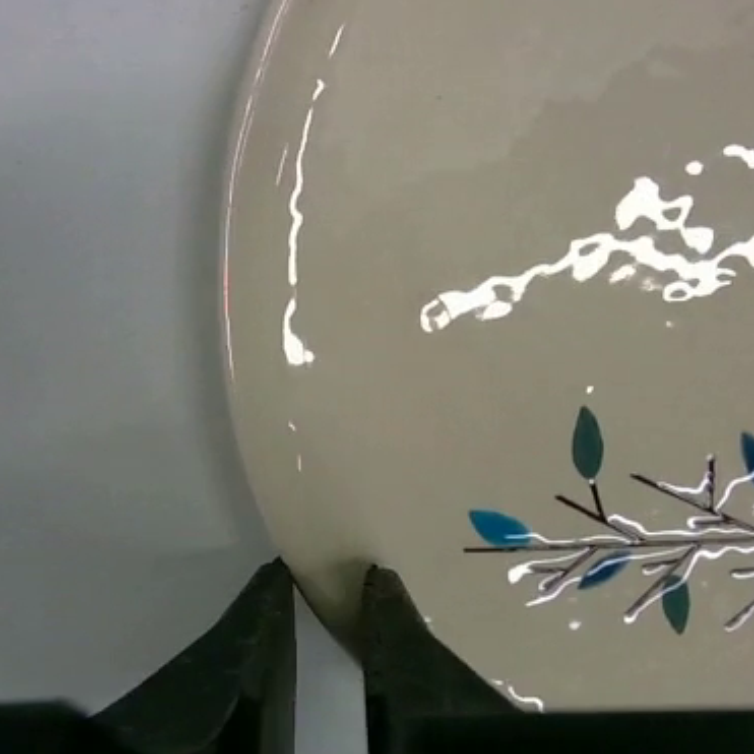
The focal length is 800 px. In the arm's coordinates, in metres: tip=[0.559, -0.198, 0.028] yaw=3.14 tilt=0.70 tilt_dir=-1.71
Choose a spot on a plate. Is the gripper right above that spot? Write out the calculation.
Plate: pixel (610, 285)
Going straight down, the gripper lands at: (341, 583)
Offset right in the picture ≈ 0.048 m
Offset up in the picture ≈ 0.054 m
Picture right, in the arm's axes = (cos(yaw), sin(yaw)) = (cos(3.14), sin(3.14)) = (-1.000, 0.002)
Picture up, in the arm's axes = (-sin(yaw), cos(yaw)) = (-0.002, -1.000)
Move = offset right × picture right + offset up × picture up = 0.048 × (-1.000, 0.002) + 0.054 × (-0.002, -1.000) = (-0.048, -0.054) m
Target = tip + move = (0.559, -0.198) + (-0.048, -0.054) = (0.511, -0.252) m
Length of the move = √((-0.048)² + (-0.054)²) = 0.072 m
Lined up (within 0.02 m)? 0.072 ≥ 0.02, so no
